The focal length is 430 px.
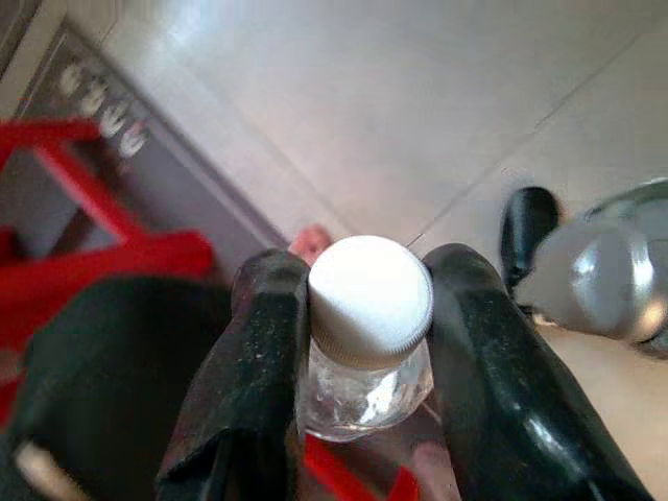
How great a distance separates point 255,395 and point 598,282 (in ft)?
0.901

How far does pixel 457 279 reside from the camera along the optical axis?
7.8 centimetres

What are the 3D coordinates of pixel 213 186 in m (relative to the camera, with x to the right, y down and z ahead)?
(-0.217, -0.113, 0.720)

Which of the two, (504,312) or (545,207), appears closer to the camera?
(504,312)

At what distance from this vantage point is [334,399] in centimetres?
11.3

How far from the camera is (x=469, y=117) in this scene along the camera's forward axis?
59.3cm

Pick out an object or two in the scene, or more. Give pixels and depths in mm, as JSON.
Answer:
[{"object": "white ribbed cap", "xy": [372, 297], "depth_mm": 84}]

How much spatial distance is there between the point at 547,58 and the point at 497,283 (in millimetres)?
600

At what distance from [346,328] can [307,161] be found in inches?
23.97

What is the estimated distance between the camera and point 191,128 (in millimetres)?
713

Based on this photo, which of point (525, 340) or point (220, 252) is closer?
point (525, 340)

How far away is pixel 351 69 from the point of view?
0.621 metres

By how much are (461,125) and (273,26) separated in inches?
12.75

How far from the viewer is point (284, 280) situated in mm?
80

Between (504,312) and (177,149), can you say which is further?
(177,149)

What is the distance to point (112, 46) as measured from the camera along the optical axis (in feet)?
2.370

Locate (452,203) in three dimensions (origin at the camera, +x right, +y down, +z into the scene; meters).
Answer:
(0.166, -0.073, 0.622)

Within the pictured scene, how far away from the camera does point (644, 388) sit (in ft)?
1.958
